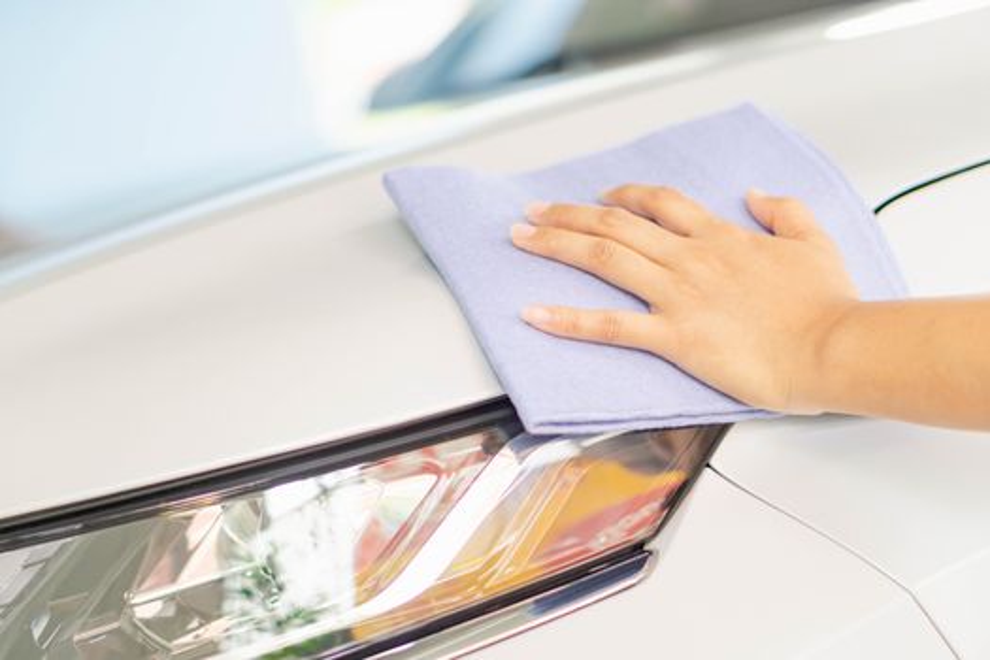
(1) The folded cloth at (525, 280) and the spot at pixel (619, 485): distance?
Solution: 4.2 inches.
(2) Estimate the distance between the camera and the folded cloth at (525, 280).
Solution: 29.9 inches.
(3) At what distance from the camera does the spot at pixel (619, 485) appear?
Solution: 28.4 inches.
(4) Answer this for the image: the spot at pixel (168, 255) closer to the camera than the spot at pixel (593, 25)? Write 1 for yes and 0 for no.
Solution: 1
